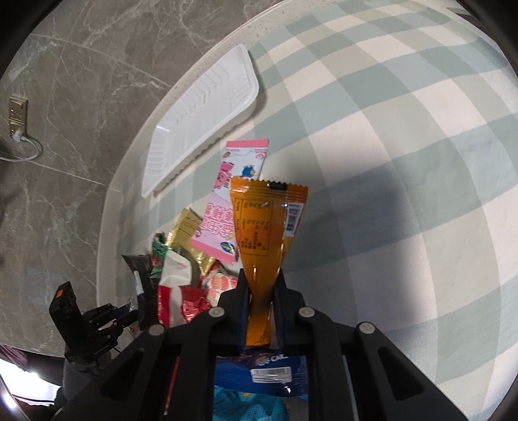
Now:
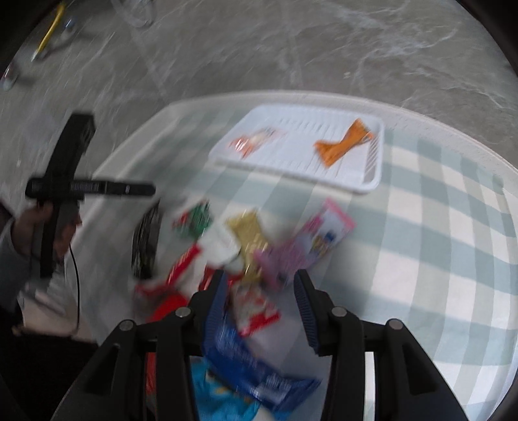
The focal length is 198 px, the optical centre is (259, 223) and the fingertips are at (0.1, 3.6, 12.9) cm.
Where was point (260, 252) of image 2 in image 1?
[197, 239]
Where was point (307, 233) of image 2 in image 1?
[220, 187]
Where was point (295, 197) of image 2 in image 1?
[210, 167]
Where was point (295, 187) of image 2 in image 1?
[207, 158]
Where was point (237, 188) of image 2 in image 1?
[174, 202]
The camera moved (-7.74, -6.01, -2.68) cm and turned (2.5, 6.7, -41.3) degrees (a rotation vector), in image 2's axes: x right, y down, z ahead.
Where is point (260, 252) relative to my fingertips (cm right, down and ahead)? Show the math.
Match in image 1: (197, 239)
Lens distortion: small
With the camera's turn undone = (197, 239) rotated by (-2.5, -6.7, 41.3) degrees = (175, 193)
Shift in x = 175 - 260 = -85 px
Pixels from centre = 175 - 259 = -84 px
Depth = (focal length * move right - pixels from centre * move ahead) / shift = (198 * (-7.74) - (-84) * (-2.68)) / (-85) = (-1532.52 - 225.12) / (-85) = -1757.64 / (-85) = 20.7 cm
Right of the camera = (x - centre x) * depth / focal length = (260 - 259) * 20.7 / 198 = 0.1 cm
Down from the camera = (y - centre y) * depth / focal length = (252 - 223) * 20.7 / 198 = 3.0 cm
From the fingertips = (right, down, depth) - fingertips = (0.1, 3.0, 20.7) - (0.1, 3.6, 12.9) = (0.0, -0.6, 7.8) cm
Would closing now pinch that exact spot? no
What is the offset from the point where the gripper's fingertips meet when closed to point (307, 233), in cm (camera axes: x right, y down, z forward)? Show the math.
Match in image 1: (220, 187)
Lens distortion: small
With the camera's turn undone = (220, 187) rotated by (-2.5, -6.7, 41.3) degrees = (229, 170)
Shift in x = 229 - 307 = -78 px
Pixels from centre = 229 - 259 = -30 px
Depth = (focal length * move right - pixels from centre * move ahead) / shift = (198 * (-7.74) - (-30) * (-2.68)) / (-78) = (-1532.52 - 80.4) / (-78) = -1612.92 / (-78) = 20.7 cm
Right of the camera = (x - centre x) * depth / focal length = (307 - 259) * 20.7 / 198 = 5.0 cm
Down from the camera = (y - centre y) * depth / focal length = (233 - 223) * 20.7 / 198 = 1.0 cm
From the fingertips = (right, down, depth) - fingertips = (5.0, 1.0, 20.7) - (0.1, 3.6, 12.9) = (4.9, -2.6, 7.8) cm
Would closing now pinch that exact spot? no
